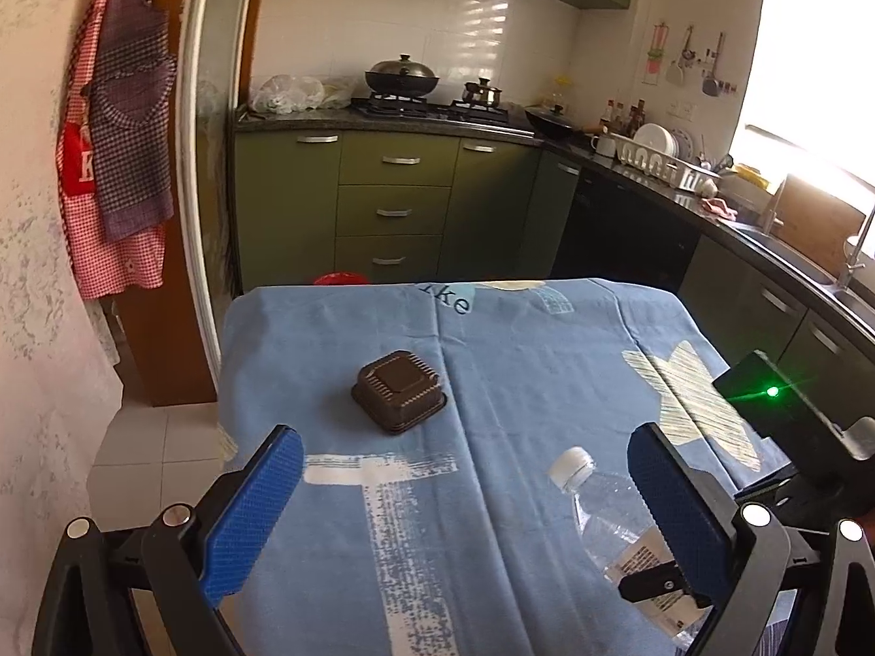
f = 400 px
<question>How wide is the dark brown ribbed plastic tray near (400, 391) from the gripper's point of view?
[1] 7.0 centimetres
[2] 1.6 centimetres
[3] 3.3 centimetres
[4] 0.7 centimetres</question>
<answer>1</answer>
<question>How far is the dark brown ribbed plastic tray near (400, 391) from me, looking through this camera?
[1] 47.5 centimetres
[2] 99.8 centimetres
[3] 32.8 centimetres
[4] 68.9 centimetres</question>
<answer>3</answer>
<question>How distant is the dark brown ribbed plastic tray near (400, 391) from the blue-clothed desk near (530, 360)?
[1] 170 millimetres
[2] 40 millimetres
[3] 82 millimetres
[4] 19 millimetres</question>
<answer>1</answer>
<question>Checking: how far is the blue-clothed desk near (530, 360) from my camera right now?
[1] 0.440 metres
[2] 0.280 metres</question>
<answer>1</answer>
